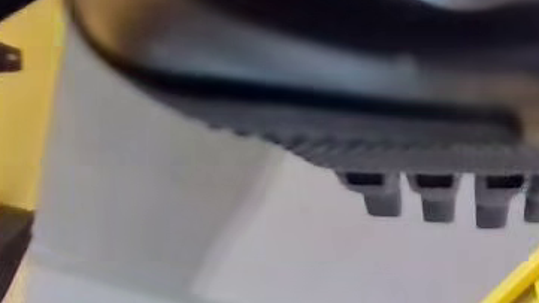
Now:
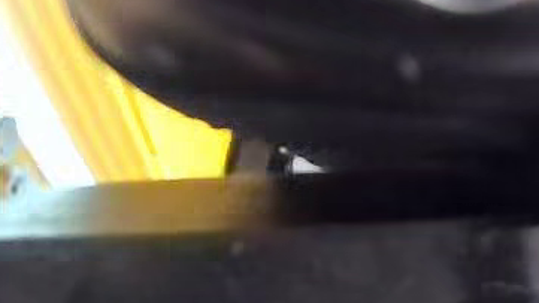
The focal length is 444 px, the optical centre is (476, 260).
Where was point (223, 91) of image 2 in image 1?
on the gripper
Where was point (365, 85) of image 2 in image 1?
on the gripper
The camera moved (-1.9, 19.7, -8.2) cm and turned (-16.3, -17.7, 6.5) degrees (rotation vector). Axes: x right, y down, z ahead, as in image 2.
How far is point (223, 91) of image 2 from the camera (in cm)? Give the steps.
Match in image 1: it moves with the camera, so can't triangulate
Estimated depth ≈ 5.5 cm
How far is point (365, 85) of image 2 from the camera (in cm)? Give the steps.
Match in image 1: it moves with the camera, so can't triangulate
Estimated depth ≈ 5.1 cm
